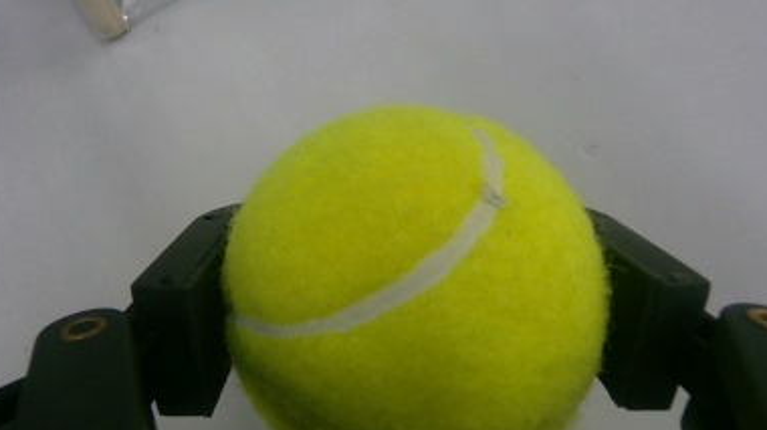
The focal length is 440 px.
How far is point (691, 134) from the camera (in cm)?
14.2
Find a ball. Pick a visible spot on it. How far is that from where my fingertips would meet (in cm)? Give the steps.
Where the fingertips would meet: pixel (401, 267), depth ~ 11.2 cm
Ball: pixel (416, 285), depth ~ 6.2 cm
Ahead = object depth - fingertip depth = 6.2 - 11.2 = -5.0 cm
Right of the fingertips ~ -0.2 cm
Down from the fingertips ~ 0.0 cm
Distance = sqrt(ahead**2 + right**2 + down**2) = sqrt((-5.0)**2 + (-0.2)**2 + 0.0**2) = 5.0 cm
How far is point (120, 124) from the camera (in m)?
0.149
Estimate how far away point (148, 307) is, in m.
0.070
